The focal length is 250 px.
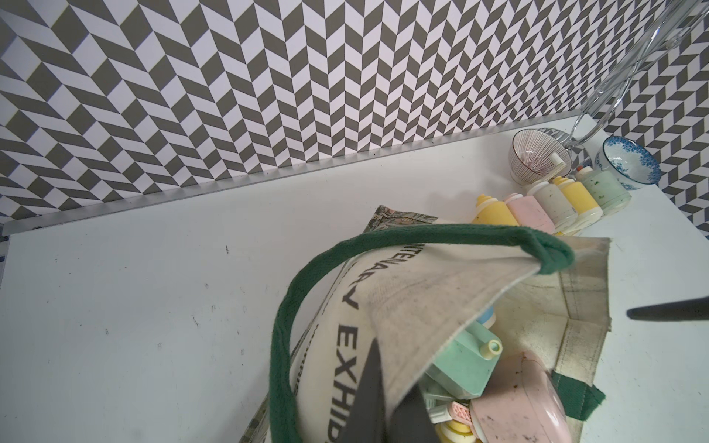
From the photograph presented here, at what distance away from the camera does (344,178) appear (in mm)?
517

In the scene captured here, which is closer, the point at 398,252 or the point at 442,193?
the point at 398,252

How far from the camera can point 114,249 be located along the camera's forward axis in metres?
0.37

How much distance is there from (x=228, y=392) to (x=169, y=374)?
0.245 ft

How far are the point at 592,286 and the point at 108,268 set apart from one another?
57.6 centimetres

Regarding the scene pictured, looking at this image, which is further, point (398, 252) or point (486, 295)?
point (398, 252)

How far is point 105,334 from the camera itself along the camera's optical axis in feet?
1.02

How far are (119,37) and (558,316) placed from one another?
0.53m

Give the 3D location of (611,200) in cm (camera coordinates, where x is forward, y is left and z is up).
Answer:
(43.9, -43.4, 5.0)

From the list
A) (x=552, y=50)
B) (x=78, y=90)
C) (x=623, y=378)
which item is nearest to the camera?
(x=78, y=90)

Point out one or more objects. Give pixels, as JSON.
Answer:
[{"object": "mint sharpener", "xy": [466, 364]}]

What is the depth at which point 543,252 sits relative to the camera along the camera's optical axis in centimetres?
9.3

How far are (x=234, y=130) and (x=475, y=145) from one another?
565 mm

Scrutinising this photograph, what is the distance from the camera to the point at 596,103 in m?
0.74

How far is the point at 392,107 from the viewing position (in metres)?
0.48

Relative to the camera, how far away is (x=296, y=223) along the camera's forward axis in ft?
1.45

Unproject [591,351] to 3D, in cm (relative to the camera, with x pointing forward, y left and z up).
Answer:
(22.2, -20.2, -10.3)

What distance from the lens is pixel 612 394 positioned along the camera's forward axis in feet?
1.23
